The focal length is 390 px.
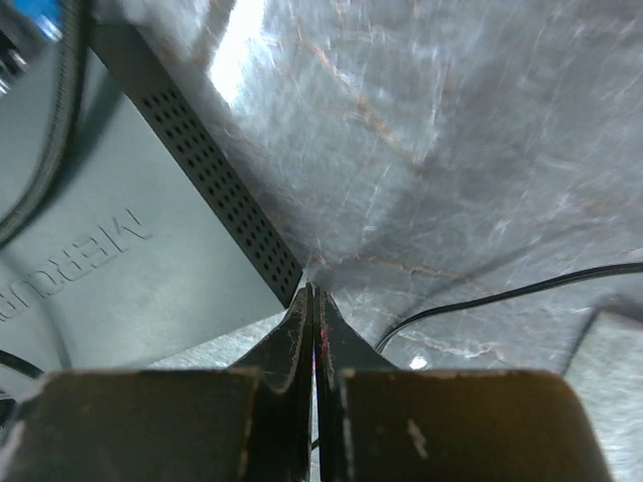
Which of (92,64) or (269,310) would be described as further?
(269,310)

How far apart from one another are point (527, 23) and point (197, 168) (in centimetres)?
9.9

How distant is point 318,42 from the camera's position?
0.112 metres

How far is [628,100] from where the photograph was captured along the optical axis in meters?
0.105

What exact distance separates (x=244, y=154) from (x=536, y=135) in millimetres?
91

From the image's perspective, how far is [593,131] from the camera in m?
0.110

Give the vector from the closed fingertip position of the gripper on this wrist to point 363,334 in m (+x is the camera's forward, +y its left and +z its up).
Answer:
(0.014, -0.020, -0.018)

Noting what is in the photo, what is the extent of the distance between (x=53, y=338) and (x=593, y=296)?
209 mm

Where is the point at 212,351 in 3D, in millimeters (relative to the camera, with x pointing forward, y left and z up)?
(185, 50, -52)

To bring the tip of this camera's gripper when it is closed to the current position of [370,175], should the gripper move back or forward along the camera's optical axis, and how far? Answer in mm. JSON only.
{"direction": "back", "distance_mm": 20}

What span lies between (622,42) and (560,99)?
0.018m

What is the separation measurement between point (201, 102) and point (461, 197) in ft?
0.295

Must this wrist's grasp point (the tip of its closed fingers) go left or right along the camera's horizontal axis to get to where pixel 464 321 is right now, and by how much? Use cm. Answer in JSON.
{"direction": "right", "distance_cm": 5.8}

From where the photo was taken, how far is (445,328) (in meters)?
0.153

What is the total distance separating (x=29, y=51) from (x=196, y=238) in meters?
0.072

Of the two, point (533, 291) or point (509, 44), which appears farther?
point (533, 291)

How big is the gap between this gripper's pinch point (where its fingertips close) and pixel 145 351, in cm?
7.2

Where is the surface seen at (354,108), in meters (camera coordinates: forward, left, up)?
(0.120, -0.011, 0.041)

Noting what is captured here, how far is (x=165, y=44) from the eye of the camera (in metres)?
0.120

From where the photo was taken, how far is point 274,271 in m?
0.135

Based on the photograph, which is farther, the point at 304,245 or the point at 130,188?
the point at 304,245

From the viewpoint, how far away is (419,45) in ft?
0.355

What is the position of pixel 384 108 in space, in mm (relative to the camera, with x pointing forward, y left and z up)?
(118, -19, 40)

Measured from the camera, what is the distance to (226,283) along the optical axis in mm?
131

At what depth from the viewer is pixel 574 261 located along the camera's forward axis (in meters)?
0.130
